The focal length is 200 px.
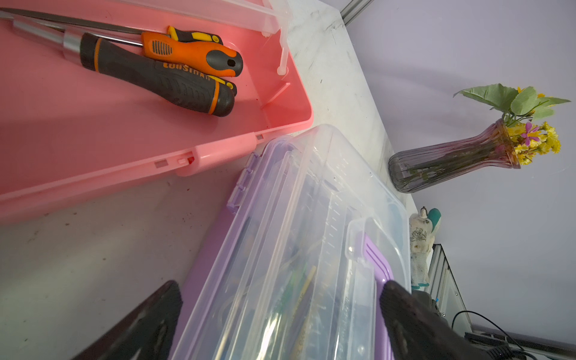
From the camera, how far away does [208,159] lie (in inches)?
5.14

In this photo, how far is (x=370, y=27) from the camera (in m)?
0.595

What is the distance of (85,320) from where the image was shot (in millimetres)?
132

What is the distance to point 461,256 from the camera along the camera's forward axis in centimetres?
62.4

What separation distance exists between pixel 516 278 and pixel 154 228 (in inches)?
34.37

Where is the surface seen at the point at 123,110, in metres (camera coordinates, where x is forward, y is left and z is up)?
(0.172, 0.137, 0.054)

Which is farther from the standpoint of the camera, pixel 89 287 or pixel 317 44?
pixel 317 44

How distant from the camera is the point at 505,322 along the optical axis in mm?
606

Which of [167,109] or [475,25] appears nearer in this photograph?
[167,109]

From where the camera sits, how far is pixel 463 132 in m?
0.535

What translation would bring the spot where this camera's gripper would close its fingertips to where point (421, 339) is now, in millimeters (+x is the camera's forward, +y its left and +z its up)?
(-26, -47, -2)

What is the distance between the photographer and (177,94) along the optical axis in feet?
0.590

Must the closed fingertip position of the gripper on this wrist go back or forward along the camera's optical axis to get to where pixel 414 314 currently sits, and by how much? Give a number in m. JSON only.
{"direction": "back", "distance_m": 0.023}

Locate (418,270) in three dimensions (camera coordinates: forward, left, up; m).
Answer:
(0.451, -0.299, -0.194)

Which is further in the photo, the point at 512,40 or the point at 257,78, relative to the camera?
the point at 512,40

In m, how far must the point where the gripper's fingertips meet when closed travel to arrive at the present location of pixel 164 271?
0.123

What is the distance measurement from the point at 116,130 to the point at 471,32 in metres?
0.712

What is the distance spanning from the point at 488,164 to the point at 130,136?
60.4cm

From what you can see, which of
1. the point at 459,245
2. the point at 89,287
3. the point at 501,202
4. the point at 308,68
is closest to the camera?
the point at 89,287

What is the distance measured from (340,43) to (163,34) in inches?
17.70

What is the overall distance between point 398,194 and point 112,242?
22.34 inches

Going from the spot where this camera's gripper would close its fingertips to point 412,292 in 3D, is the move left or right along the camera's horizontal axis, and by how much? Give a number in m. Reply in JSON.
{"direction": "right", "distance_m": 0.148}

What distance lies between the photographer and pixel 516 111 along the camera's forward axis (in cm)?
38.1

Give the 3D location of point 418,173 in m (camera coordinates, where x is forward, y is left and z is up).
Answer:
(0.492, -0.328, 0.009)

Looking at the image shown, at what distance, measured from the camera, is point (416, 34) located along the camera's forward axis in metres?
0.534

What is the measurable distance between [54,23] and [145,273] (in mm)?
189

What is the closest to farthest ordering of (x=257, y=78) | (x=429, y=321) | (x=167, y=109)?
(x=429, y=321) < (x=167, y=109) < (x=257, y=78)
